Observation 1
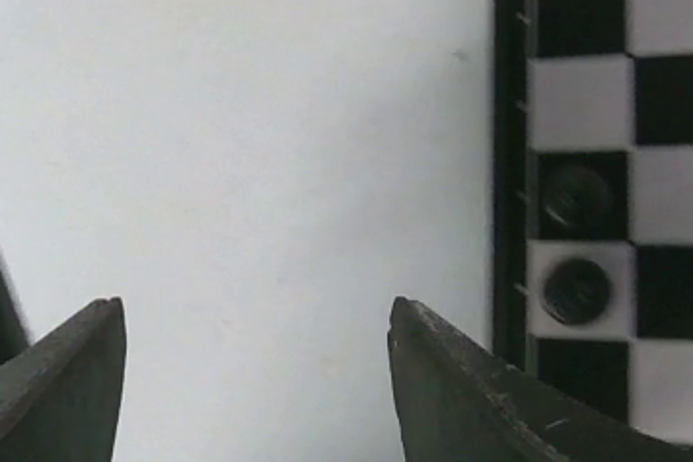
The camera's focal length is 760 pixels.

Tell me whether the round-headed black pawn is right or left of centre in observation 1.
right
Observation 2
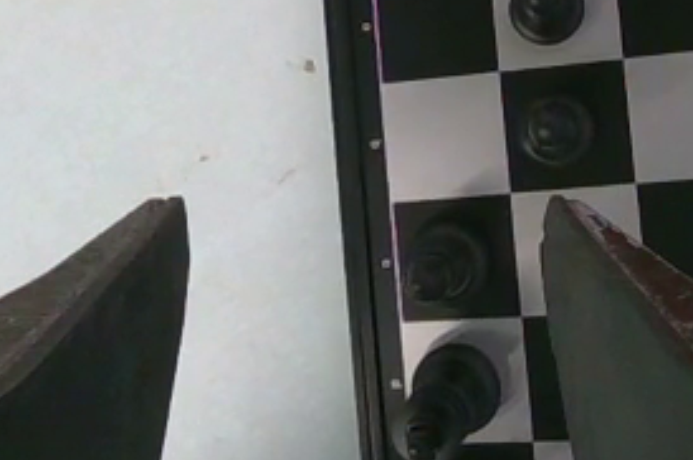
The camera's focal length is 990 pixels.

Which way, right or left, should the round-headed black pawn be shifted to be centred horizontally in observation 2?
left
